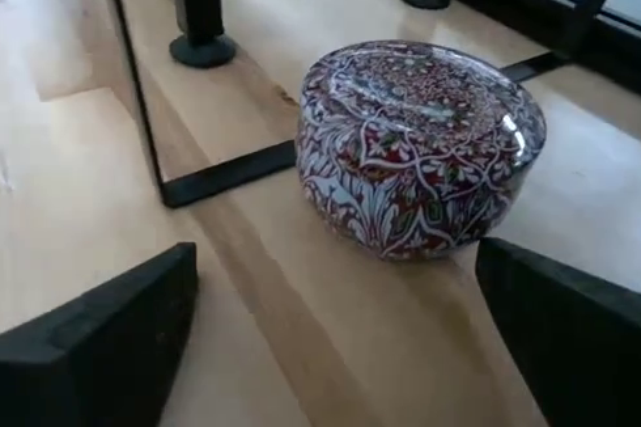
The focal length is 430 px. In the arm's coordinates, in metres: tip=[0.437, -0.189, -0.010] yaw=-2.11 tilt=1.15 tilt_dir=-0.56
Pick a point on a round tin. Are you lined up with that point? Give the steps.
Round tin: pixel (420, 146)
Going straight down, the gripper lands at: (340, 263)
Gap right in the picture ≈ 0.014 m
Gap up in the picture ≈ 0.006 m
Picture right, in the arm's axes = (cos(yaw), sin(yaw)) = (cos(-2.11), sin(-2.11)) = (-0.513, -0.858)
Picture up, in the arm's axes = (-sin(yaw), cos(yaw)) = (0.858, -0.513)
Move = gap right × picture right + gap up × picture up = 0.014 × (-0.513, -0.858) + 0.006 × (0.858, -0.513) = (-0.002, -0.015) m
New position = tip + move = (0.437, -0.189) + (-0.002, -0.015) = (0.435, -0.204) m
Distance to move = √((-0.002)² + (-0.015)²) = 0.015 m
Lined up (within 0.02 m)? 0.015 < 0.02, so yes
